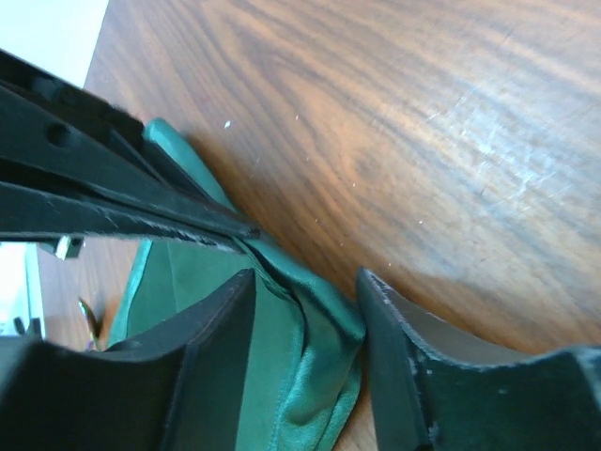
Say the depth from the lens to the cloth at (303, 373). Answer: 14.9 cm
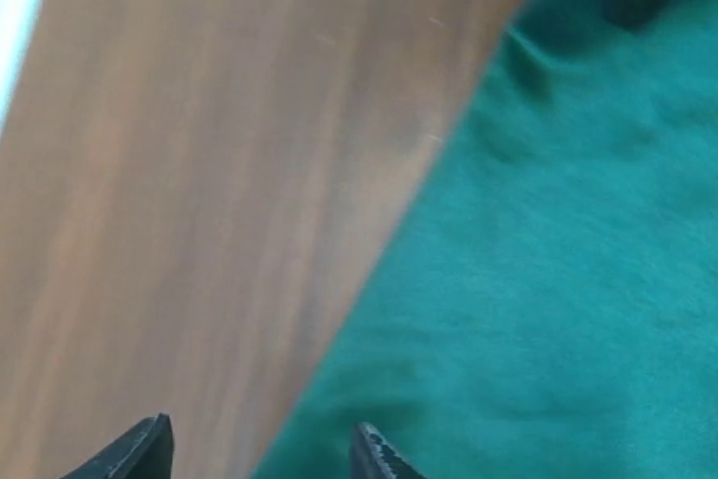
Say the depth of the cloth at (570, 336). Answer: 17.8 cm
